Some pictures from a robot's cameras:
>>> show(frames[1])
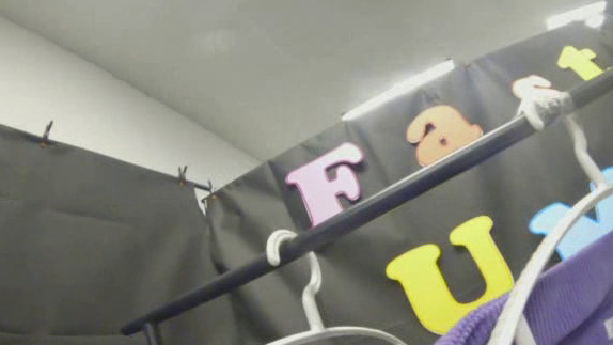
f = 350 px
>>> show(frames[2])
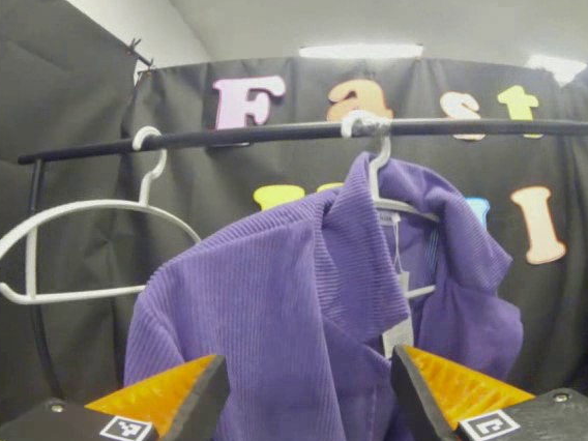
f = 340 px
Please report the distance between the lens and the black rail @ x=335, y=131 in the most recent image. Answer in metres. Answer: 0.32 meters
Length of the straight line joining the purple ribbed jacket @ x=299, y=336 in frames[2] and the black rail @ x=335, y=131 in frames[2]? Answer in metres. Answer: 0.22 meters
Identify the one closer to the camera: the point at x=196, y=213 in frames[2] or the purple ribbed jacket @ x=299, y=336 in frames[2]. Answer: The purple ribbed jacket @ x=299, y=336 in frames[2]
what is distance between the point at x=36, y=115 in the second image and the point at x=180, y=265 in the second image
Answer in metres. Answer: 0.95 meters
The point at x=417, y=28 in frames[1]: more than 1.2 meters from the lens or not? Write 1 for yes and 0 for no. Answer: 1
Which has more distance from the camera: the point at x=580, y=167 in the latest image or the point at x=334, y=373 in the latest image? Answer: The point at x=580, y=167 in the latest image
